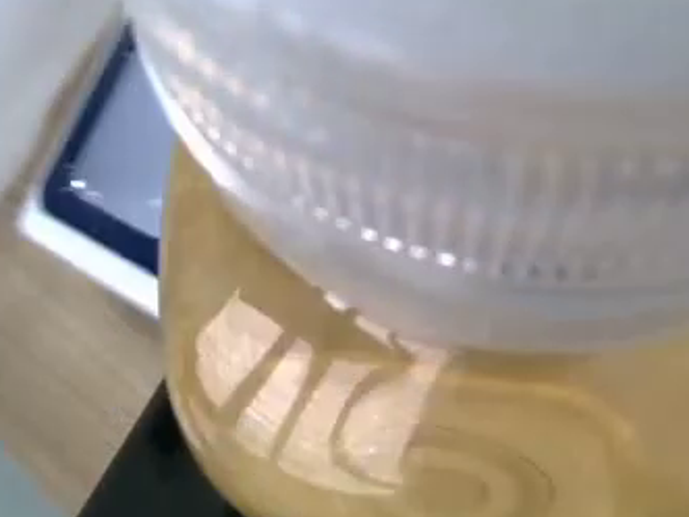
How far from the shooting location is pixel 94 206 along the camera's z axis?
0.259 m

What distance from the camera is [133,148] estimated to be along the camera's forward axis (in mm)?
260

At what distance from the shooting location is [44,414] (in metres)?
0.302

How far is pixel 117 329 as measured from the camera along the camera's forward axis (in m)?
0.307

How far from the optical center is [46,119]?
0.336 metres

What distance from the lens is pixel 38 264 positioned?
338 mm
